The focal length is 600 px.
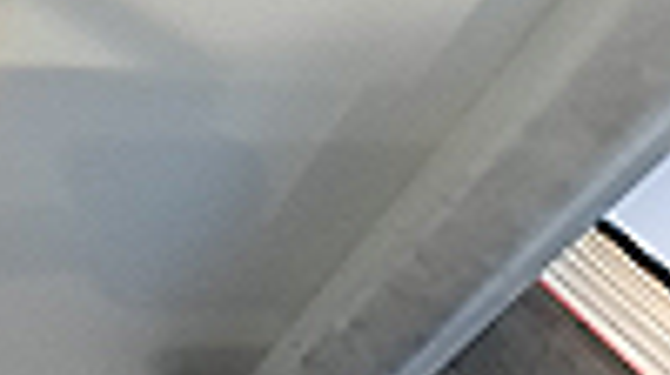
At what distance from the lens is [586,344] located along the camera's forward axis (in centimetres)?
242.9

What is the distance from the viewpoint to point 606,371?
2.35m

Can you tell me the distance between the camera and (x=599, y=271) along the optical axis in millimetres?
3067

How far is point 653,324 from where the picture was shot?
2.88 meters

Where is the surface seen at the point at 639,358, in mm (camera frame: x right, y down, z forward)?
(1218, 687, 2556)

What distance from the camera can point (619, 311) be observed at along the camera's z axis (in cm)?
282.9

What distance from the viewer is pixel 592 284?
2.90 metres

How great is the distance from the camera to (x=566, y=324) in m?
2.47

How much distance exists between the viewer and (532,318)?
2.37 meters

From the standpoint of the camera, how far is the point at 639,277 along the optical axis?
129.02 inches
